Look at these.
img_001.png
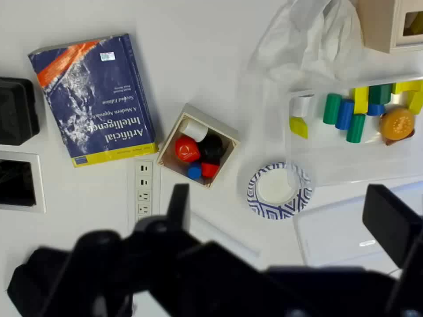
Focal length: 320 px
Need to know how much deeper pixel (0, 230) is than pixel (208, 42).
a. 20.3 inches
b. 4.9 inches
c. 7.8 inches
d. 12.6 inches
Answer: c
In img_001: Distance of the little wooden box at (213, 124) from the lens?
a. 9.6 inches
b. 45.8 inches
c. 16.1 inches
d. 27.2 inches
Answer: d
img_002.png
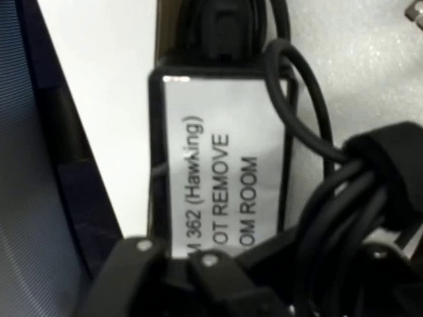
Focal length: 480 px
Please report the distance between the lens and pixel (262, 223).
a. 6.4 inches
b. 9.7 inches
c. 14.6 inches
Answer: a
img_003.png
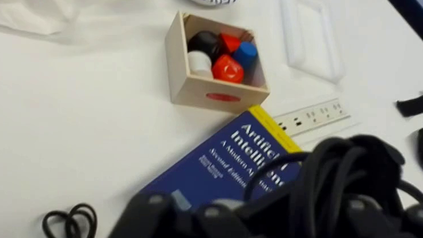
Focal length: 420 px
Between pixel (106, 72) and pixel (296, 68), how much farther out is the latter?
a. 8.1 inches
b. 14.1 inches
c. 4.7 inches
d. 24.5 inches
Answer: a
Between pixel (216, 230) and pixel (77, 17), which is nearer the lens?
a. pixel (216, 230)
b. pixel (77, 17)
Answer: a
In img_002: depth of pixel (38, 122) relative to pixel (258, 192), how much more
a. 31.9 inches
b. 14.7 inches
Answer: b
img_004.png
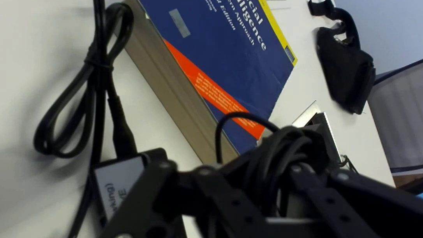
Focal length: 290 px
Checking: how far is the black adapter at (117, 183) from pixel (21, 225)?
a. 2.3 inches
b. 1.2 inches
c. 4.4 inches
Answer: a
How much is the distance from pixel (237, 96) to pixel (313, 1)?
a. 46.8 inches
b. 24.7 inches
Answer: b
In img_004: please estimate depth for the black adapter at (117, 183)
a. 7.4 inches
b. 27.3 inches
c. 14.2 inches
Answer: a
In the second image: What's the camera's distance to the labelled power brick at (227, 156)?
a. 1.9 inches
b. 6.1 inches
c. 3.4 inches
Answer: b
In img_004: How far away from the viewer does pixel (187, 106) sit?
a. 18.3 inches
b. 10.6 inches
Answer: b
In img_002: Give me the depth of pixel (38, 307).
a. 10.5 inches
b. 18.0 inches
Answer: b
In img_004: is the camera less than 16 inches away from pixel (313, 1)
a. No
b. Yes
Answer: a
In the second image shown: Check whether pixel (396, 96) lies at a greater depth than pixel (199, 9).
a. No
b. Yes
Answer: b
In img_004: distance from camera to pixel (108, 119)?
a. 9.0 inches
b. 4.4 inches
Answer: a
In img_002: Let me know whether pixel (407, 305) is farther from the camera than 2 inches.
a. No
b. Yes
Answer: b
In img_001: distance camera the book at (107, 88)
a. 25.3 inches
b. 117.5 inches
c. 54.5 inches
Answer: a
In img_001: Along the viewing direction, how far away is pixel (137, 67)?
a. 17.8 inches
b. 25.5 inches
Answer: b
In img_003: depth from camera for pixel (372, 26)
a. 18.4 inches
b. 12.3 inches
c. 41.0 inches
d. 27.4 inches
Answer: c
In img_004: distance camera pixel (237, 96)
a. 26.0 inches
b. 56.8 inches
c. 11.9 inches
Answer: c
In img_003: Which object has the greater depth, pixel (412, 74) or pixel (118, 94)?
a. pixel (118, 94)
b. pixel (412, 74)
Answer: b
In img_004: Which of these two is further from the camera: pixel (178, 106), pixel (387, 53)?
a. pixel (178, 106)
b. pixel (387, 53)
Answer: b
